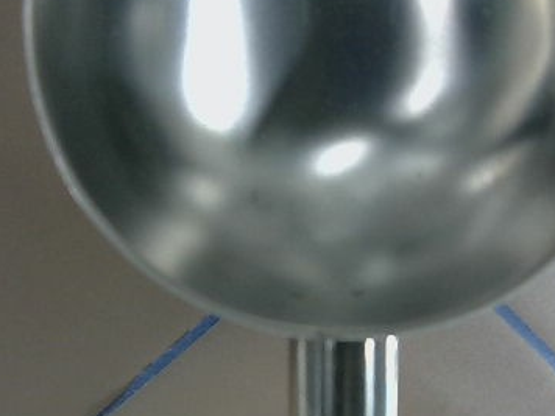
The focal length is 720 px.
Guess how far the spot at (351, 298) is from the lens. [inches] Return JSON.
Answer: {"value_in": 4.6}
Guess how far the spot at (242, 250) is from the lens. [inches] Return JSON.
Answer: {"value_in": 4.8}
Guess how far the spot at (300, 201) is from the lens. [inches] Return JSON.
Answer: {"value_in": 4.9}
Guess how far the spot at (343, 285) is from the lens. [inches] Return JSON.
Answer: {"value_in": 4.6}
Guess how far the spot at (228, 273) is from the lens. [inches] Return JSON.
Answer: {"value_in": 4.7}
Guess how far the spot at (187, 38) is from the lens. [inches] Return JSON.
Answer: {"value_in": 5.1}
